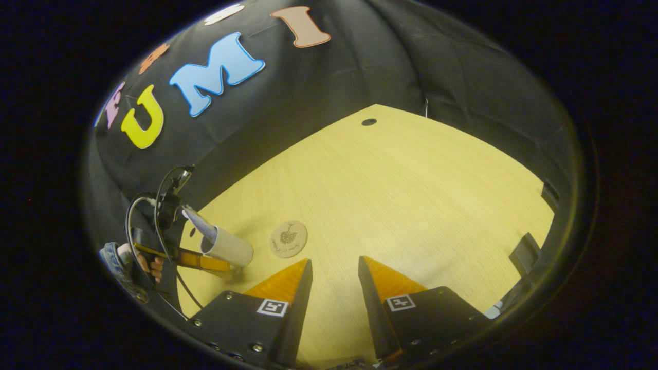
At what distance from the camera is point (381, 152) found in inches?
14.10

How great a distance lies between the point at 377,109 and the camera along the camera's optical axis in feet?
1.801

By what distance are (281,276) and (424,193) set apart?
0.798ft

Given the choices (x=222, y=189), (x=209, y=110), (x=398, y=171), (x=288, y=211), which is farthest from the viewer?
(x=222, y=189)

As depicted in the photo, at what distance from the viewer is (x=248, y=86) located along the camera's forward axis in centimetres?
39.9

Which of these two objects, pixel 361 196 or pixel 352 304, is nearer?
pixel 352 304

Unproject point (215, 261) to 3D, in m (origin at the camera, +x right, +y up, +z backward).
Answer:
(-0.212, -0.153, -0.223)

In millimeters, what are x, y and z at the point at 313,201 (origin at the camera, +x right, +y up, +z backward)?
(-35, -29, -342)

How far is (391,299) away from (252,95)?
2.082ft

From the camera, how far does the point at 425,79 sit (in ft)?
1.450

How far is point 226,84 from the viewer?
362mm

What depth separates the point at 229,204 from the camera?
0.508 metres

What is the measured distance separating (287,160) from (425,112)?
2.276 ft

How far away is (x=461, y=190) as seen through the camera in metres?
0.208

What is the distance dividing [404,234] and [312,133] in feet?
1.743

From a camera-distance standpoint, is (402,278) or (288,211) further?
(288,211)

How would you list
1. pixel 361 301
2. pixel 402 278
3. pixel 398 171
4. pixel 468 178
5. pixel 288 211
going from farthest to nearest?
pixel 288 211 > pixel 398 171 > pixel 468 178 > pixel 361 301 > pixel 402 278

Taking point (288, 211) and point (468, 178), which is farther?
point (288, 211)

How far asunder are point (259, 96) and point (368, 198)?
0.508 meters

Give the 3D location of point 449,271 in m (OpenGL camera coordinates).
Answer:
(0.152, -0.119, -0.144)

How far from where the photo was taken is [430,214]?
0.213 metres

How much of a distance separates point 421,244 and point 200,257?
1.183ft

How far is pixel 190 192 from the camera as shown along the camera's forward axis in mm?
559
